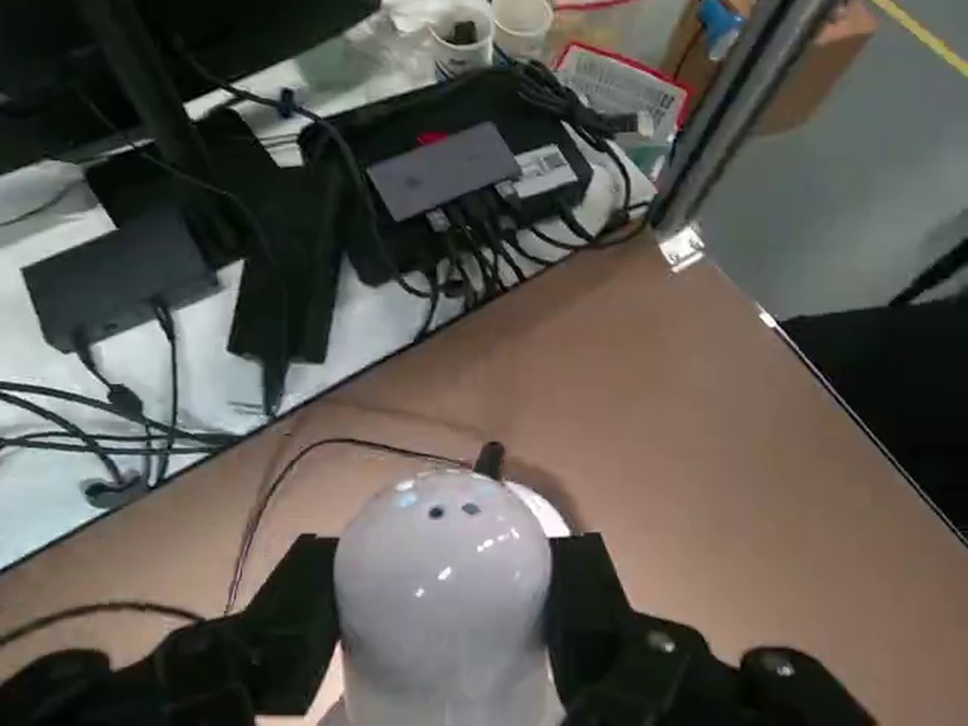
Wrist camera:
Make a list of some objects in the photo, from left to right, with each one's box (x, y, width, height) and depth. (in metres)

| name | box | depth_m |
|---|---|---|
| black cable | [0, 392, 126, 97] | 0.450 |
| black cable | [0, 600, 206, 49] | 0.455 |
| black cable | [0, 437, 219, 20] | 0.450 |
| black cable | [74, 86, 216, 331] | 0.519 |
| black cable | [153, 301, 27, 183] | 0.540 |
| black cable | [177, 42, 253, 256] | 0.476 |
| black cable | [224, 437, 246, 177] | 0.492 |
| paper cup | [430, 5, 65, 72] | 0.675 |
| metal pole | [650, 0, 191, 239] | 0.420 |
| cardboard box | [662, 0, 217, 135] | 1.587 |

